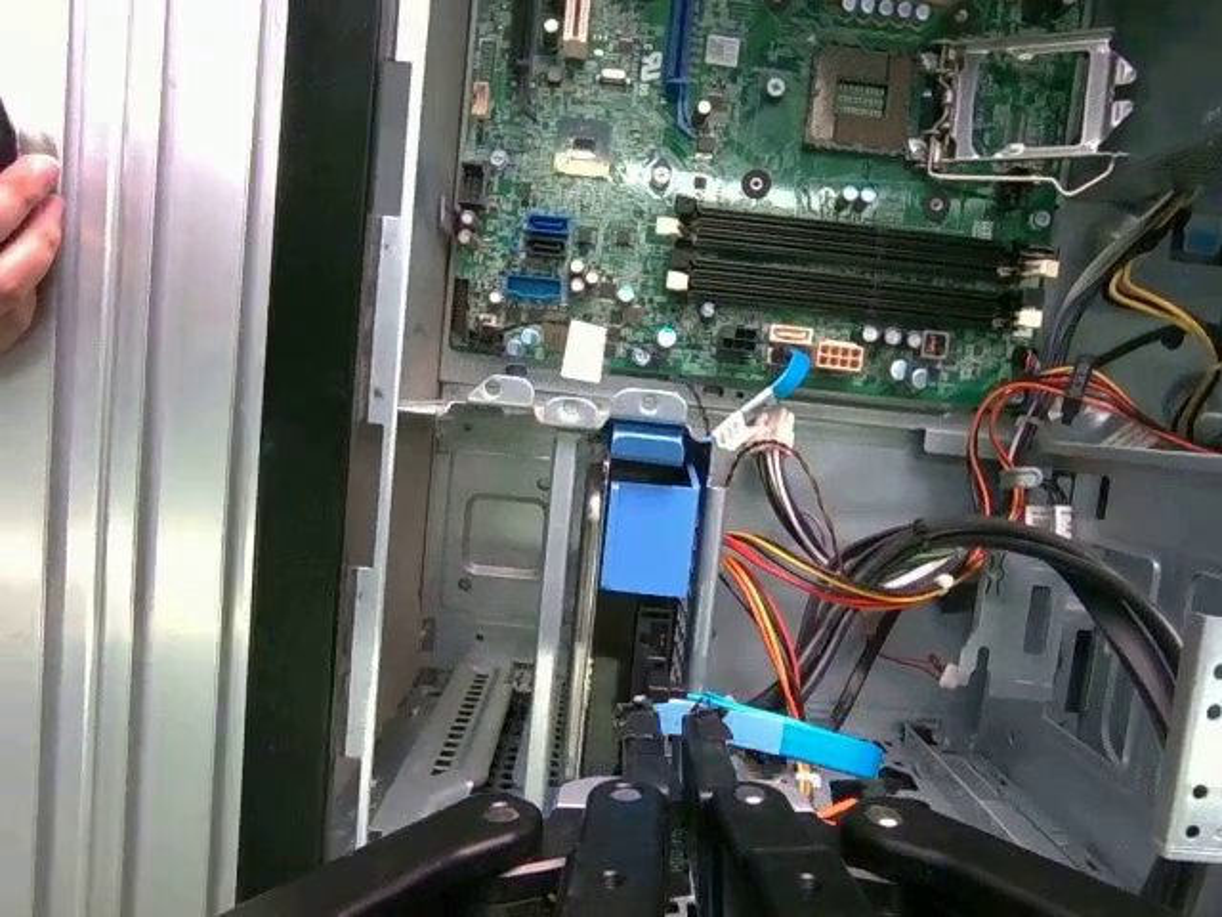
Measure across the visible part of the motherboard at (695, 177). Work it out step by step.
Actual span ≈ 24.7 cm
Opposite edges: (460, 159), (1054, 206)
Apparent span = √((1054 − 460)² + (206 − 159)²) = 596 px
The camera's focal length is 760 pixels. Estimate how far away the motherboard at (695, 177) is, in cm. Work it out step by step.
Distance = focal length × actual span / apparent span = 760 × 24.7 / 596 = 31.5 cm
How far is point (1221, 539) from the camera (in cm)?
21.5
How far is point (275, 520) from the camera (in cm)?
16.1
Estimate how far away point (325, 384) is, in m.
0.16
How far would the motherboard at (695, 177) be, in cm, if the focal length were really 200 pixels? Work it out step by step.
Distance = focal length × actual span / apparent span = 200 × 24.7 / 596 = 8.3 cm
